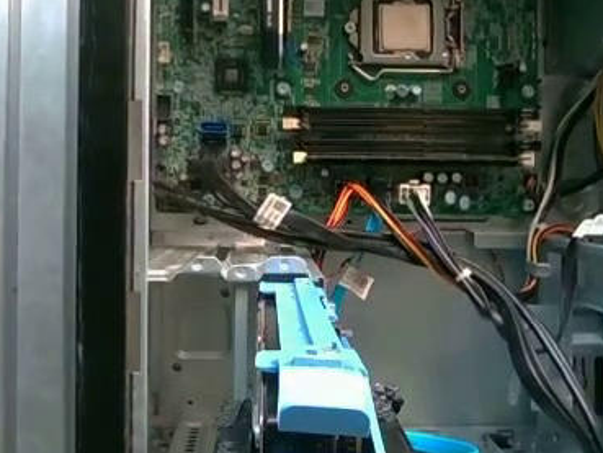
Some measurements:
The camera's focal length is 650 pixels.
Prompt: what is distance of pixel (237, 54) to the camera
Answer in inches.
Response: The camera is 15.7 inches from pixel (237, 54).

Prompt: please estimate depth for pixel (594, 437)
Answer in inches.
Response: It's roughly 12.4 inches from the lens.

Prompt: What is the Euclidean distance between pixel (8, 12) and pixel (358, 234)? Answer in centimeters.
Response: ~26.9 centimeters

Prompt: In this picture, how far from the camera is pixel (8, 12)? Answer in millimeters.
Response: It's about 404 millimeters away.

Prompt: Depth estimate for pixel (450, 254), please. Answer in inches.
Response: Pixel (450, 254) sits about 14.3 inches away.

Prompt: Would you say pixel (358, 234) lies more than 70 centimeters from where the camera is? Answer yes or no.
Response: no

